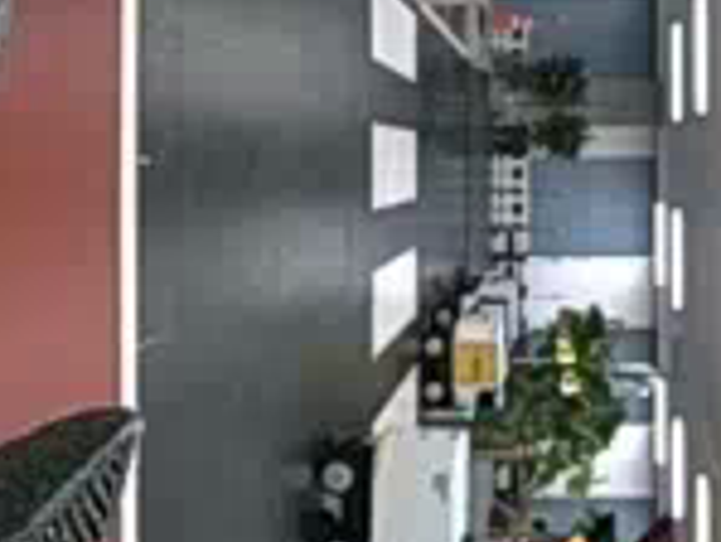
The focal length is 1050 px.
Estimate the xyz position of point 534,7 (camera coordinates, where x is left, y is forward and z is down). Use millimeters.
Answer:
(-2306, 13495, -3489)

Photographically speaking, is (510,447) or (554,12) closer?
(510,447)

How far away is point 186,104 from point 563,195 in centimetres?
1066.2

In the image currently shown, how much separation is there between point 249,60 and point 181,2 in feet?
2.381

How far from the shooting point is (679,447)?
1183.3cm

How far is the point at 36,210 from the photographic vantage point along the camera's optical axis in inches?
98.63

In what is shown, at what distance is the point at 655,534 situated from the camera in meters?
6.569

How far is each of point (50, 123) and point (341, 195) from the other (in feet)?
10.719

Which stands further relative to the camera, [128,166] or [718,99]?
[718,99]

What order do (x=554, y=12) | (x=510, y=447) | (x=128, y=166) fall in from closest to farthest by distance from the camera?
(x=128, y=166)
(x=510, y=447)
(x=554, y=12)

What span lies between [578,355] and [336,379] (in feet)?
15.503

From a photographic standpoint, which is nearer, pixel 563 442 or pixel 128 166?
pixel 128 166

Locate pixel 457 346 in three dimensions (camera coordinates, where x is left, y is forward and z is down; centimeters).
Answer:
(-81.3, 862.5, 60.0)

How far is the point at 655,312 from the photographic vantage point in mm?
13287

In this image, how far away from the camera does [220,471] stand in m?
3.884

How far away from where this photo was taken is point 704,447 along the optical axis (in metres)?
10.140

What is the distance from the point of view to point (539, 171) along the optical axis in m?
13.644

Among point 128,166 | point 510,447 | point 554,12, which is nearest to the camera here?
point 128,166

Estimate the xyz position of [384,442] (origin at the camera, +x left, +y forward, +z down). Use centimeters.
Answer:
(-14.4, 525.7, 82.0)

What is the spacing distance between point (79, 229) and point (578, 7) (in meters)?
11.751

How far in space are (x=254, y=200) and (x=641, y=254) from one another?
1006.3 cm

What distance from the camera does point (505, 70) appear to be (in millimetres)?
13660

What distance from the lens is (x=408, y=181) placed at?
8164 millimetres
